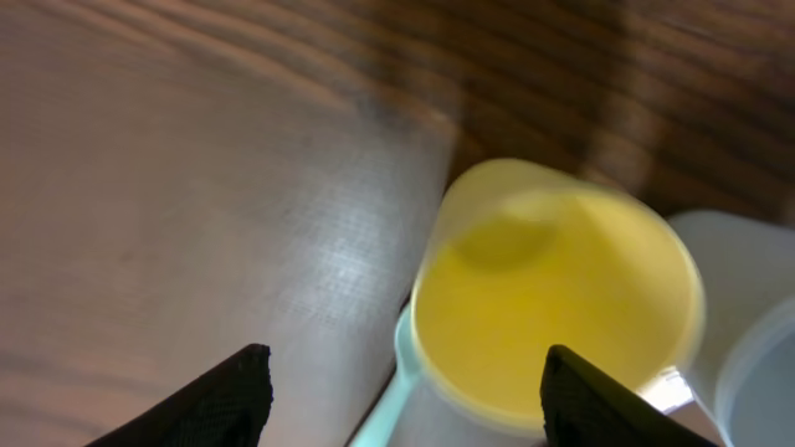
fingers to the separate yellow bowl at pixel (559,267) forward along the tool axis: 0.072 m
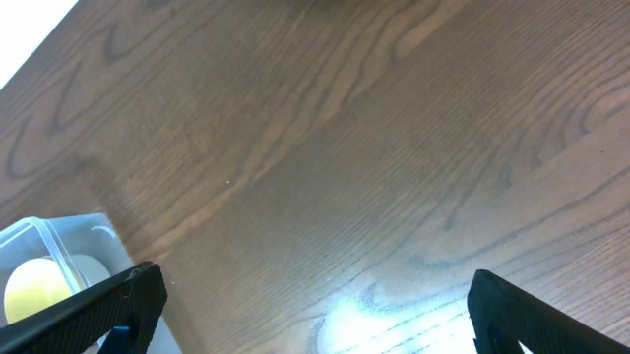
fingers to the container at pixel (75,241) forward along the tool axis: 0.241 m
